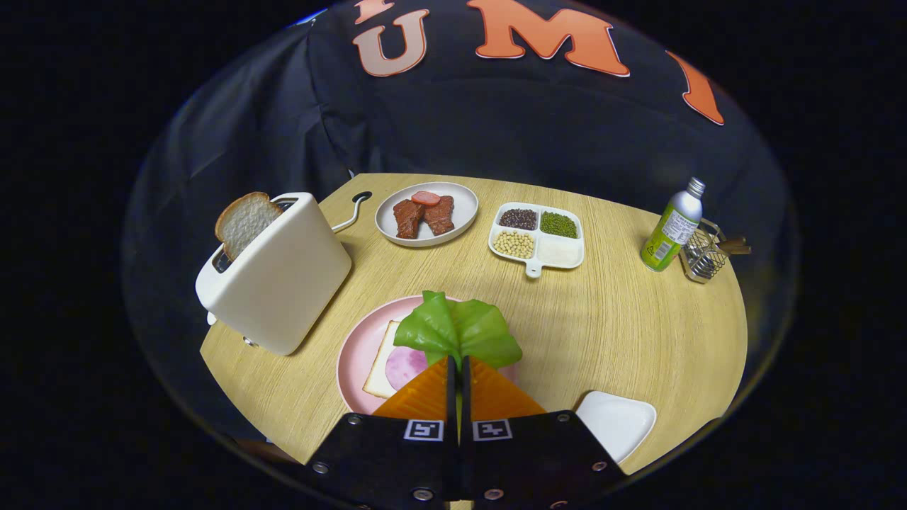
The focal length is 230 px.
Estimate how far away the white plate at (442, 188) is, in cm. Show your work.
True size ≈ 20.5 cm
Opposite edges: (375, 221), (478, 207)
Size in the image = √((478 - 375)² + (221 - 207)²) = 104 px
Distance from the camera = focal length · true size / size in the image = 230 · 20.5 / 104 = 45.3 cm
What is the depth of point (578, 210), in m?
0.440
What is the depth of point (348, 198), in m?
0.557
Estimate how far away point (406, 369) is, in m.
0.209
